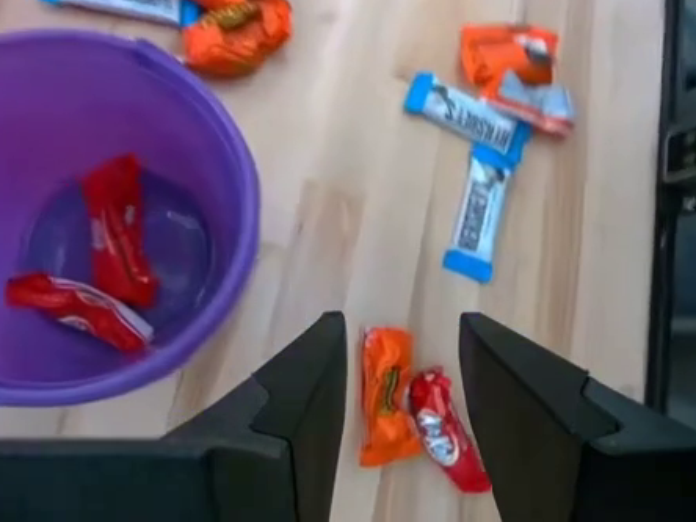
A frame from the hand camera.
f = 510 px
For the next grasp on the purple cup located at x=43, y=210, shift left or shift right?
left

tcp to the purple cup located at x=43, y=210 along the approach axis, how far
approximately 18.4 cm

